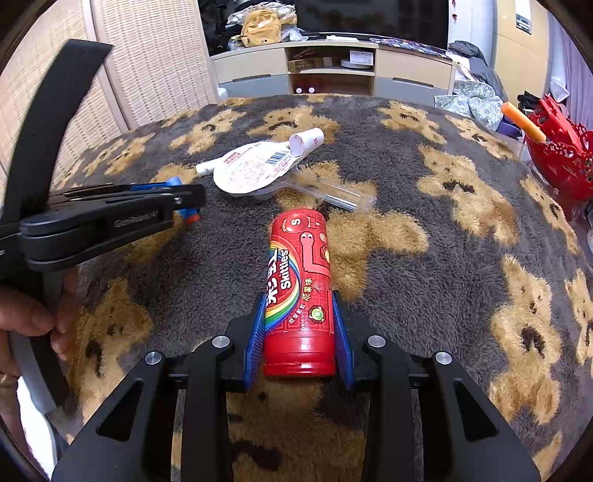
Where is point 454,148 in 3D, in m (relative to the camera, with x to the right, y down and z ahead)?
(0.194, -0.116, 0.211)

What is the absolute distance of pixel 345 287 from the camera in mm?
125

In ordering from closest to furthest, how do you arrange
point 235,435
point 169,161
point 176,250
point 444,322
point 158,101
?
point 235,435 < point 444,322 < point 176,250 < point 169,161 < point 158,101

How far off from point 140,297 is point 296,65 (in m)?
1.429

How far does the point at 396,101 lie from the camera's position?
11.98 inches

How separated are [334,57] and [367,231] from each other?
59.06 inches

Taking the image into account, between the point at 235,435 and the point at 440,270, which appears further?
the point at 440,270

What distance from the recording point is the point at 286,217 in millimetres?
131

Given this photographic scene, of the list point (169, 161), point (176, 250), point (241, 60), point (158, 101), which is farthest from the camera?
point (241, 60)

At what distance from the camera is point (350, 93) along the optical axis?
3.951 feet

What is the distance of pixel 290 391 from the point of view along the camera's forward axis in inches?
3.72

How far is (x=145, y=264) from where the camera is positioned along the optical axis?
0.491 ft

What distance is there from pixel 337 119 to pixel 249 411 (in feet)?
1.009

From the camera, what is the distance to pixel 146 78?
500 millimetres

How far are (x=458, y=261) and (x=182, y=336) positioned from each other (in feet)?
0.596

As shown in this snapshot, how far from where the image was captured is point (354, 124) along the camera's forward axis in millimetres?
248

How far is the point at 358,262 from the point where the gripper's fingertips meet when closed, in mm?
45

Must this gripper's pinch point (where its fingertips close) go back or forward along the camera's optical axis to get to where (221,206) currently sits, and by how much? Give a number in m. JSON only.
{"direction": "forward", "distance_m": 0.048}

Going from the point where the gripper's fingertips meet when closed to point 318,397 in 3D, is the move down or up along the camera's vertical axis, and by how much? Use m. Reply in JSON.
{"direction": "down", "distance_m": 0.037}

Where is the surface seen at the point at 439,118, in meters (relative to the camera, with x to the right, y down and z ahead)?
(0.228, -0.200, 0.269)

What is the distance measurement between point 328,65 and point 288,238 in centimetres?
152.0

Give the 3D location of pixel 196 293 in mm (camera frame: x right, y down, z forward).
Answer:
(-63, 31, 132)

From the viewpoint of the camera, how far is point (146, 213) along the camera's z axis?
89 mm

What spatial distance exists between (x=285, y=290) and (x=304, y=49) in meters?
1.503

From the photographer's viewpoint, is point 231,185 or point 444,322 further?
point 231,185

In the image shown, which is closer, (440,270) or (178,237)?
(440,270)

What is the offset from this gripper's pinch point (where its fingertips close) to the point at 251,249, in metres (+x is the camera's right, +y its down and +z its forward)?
(-0.030, -0.033, 0.019)
